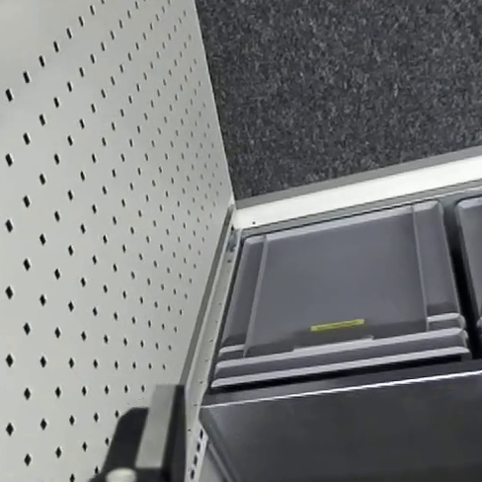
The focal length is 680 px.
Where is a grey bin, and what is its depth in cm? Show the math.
Pixel: (346, 289)
Edges: (228, 308), (453, 277)
Apparent span = sqrt((453 - 228)**2 + (308 - 277)**2) = 227 px
Real span ~ 38.6 cm
Depth = focal length * real span / apparent span = 680 * 38.6 / 227 = 115.6 cm
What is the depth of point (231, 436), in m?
1.068
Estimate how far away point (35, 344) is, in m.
0.571
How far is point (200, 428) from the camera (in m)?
1.036
